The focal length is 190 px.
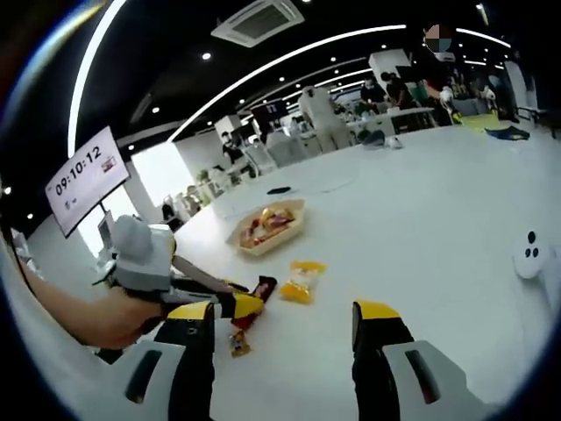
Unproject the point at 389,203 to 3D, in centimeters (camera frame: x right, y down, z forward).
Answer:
(21.9, -2.9, 34.0)

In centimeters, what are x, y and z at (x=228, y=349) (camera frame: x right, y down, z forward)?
(-7.5, 17.8, 19.6)

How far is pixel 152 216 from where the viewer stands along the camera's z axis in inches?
156.03

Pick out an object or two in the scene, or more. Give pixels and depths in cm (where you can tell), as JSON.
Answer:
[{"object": "packet", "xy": [301, 281], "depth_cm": 24.2}, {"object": "red bar", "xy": [266, 287], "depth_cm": 26.8}, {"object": "tray", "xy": [294, 218]}]

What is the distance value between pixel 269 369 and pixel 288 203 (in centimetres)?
39.5

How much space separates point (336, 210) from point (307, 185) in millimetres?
265

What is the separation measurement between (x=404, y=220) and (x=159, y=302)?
369 millimetres

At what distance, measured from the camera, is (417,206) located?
0.285m

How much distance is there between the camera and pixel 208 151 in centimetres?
513.2

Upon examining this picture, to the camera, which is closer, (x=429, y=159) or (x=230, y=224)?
(x=429, y=159)

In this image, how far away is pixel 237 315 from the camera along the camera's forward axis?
20.0 centimetres

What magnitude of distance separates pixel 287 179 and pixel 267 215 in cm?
44.5

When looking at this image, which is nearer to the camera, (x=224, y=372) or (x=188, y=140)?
(x=224, y=372)

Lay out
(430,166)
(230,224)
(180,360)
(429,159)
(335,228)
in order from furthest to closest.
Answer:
(230,224) → (429,159) → (430,166) → (335,228) → (180,360)

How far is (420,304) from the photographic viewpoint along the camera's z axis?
145 mm

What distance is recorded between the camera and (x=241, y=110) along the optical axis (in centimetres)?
509.0

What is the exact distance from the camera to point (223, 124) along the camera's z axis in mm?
5032

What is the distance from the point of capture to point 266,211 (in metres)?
0.464
